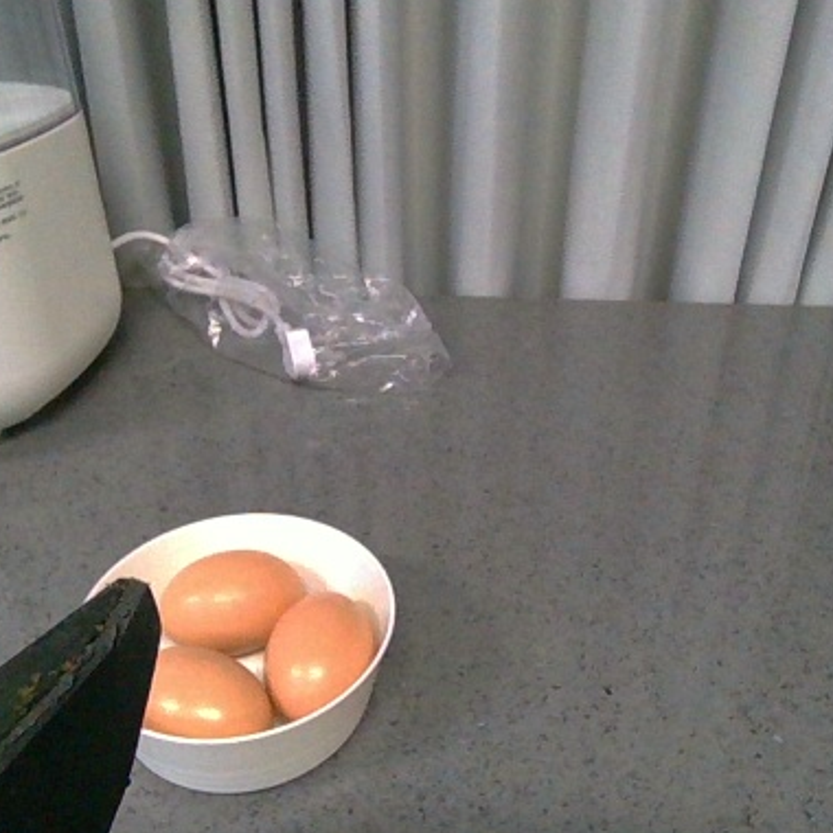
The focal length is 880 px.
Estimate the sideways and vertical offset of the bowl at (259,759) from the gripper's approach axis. 6.4 cm to the left and 18.1 cm down
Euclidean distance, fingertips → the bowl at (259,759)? 22.7 cm
